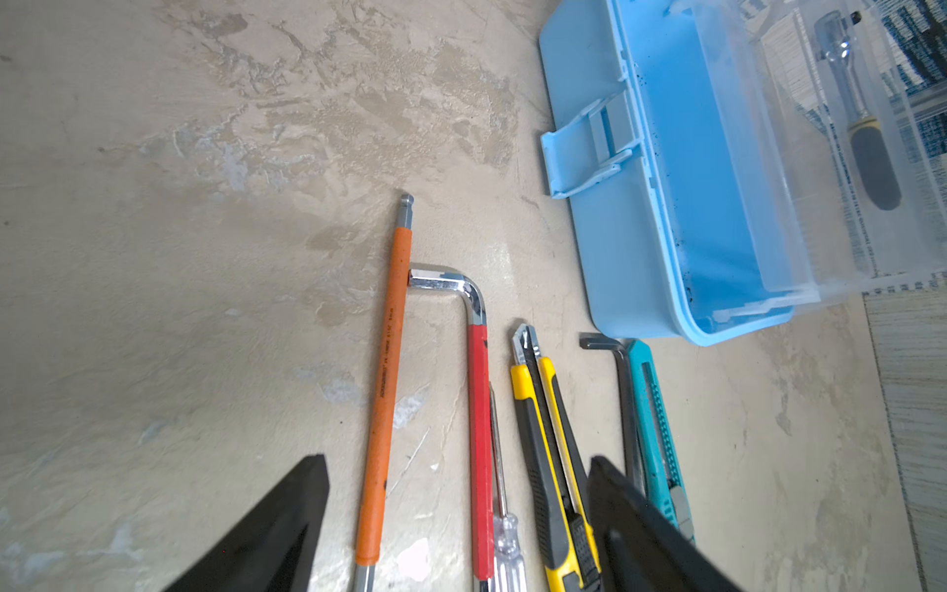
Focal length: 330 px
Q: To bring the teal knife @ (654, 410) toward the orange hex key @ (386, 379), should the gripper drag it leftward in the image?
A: yes
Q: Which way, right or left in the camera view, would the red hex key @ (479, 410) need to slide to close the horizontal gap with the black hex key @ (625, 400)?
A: right
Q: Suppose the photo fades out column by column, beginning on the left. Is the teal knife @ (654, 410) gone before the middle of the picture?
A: no
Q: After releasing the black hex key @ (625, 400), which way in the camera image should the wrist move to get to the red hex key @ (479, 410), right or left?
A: left
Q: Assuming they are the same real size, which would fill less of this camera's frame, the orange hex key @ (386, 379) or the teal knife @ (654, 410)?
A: the teal knife
